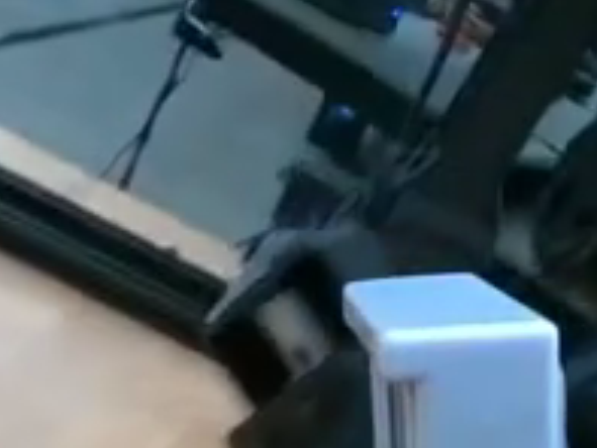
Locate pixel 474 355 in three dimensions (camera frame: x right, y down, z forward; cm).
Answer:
(1.6, 1.2, 8.5)

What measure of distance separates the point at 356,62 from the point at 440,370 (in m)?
0.92

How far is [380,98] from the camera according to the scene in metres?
0.98

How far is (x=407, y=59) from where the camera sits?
103.8 centimetres

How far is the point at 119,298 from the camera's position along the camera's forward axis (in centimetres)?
60.1

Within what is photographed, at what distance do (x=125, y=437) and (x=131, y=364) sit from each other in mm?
69

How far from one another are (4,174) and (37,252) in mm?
74

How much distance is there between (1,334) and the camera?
52.6 centimetres

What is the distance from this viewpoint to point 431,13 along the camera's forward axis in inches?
45.23

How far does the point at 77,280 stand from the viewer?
0.60m

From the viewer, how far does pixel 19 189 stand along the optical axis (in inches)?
25.40

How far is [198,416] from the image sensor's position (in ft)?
1.76

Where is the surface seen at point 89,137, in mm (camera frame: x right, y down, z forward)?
(-630, -252, 3121)

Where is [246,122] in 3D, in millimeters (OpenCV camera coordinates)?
(-189, -379, 3909)

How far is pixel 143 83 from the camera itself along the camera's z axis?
152.31 inches
